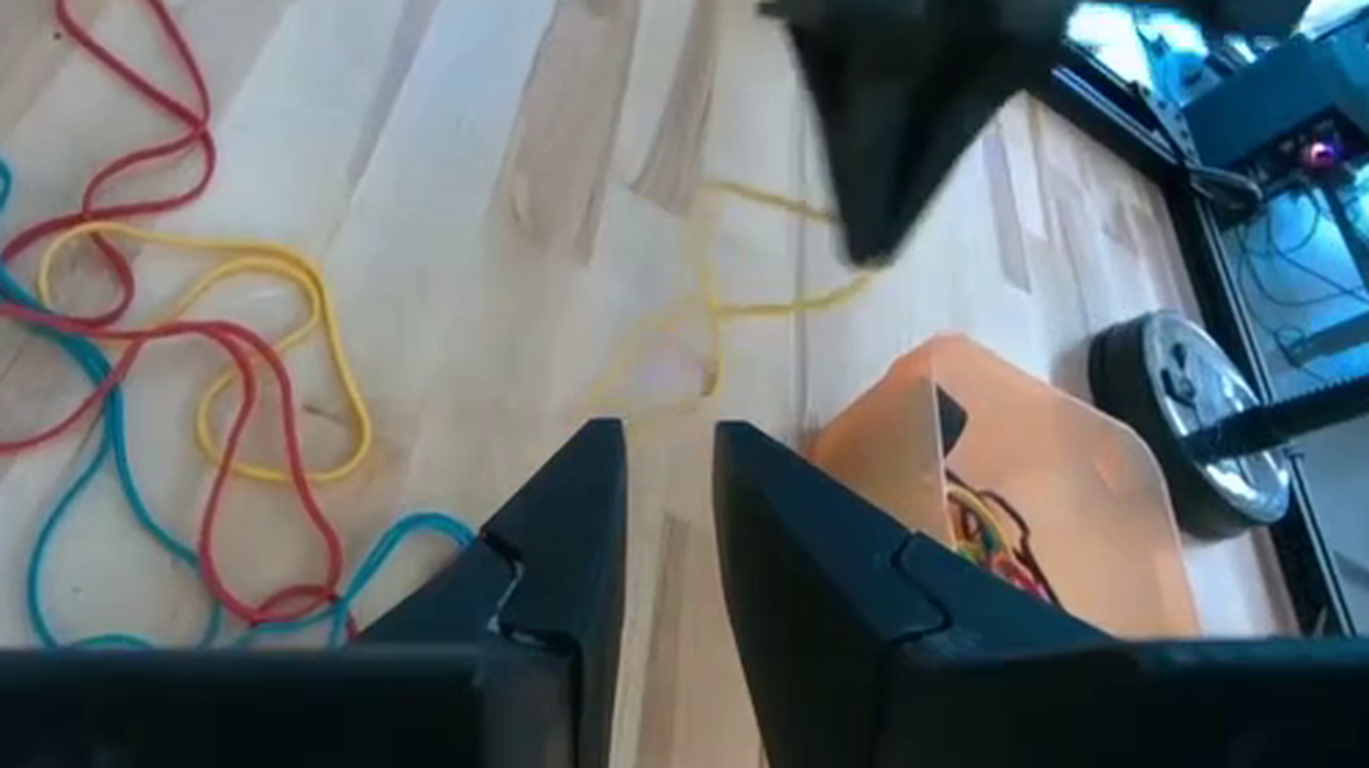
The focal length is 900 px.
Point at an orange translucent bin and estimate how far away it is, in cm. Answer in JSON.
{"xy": [1043, 453], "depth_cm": 35.8}
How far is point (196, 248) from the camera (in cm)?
25.5
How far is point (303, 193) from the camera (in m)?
0.282
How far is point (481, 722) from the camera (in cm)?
3.4
